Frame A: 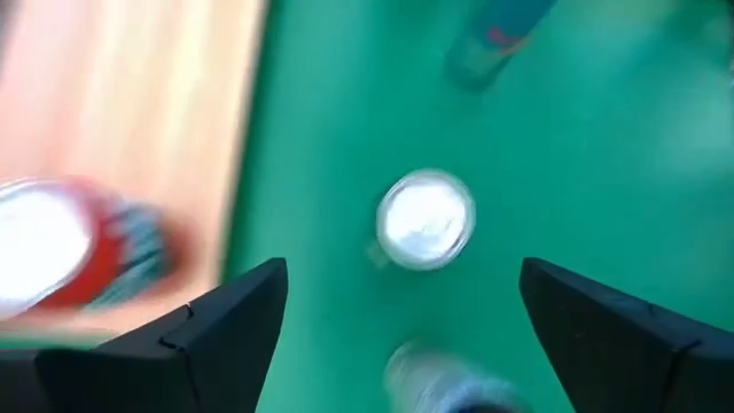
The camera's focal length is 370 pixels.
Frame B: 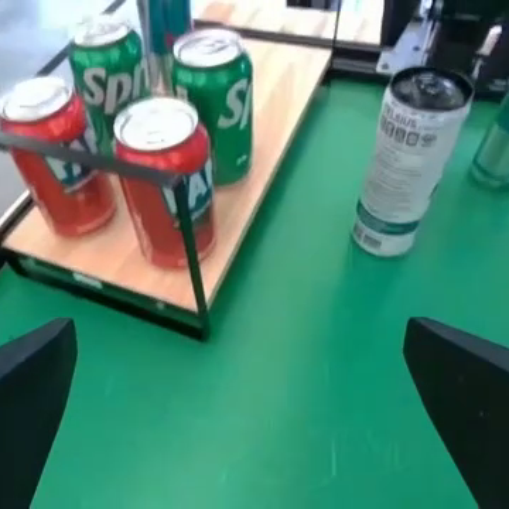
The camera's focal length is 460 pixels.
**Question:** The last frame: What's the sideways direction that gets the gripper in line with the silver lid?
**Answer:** left

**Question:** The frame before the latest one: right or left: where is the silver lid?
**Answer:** left

